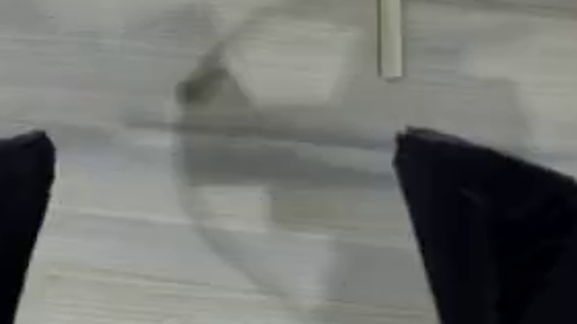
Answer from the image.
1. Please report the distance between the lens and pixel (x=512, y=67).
Its depth is about 44.8 cm.
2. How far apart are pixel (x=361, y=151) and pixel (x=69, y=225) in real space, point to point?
Around 18.1 cm, point to point.
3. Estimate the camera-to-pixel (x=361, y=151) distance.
About 45.3 cm from the camera.
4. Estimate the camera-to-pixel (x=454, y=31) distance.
Looks like 44.3 cm.
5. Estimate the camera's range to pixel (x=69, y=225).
45.2 cm from the camera.
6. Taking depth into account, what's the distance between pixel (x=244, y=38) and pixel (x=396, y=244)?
roughly 15.3 cm
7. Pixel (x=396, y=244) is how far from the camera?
Looks like 46.4 cm.
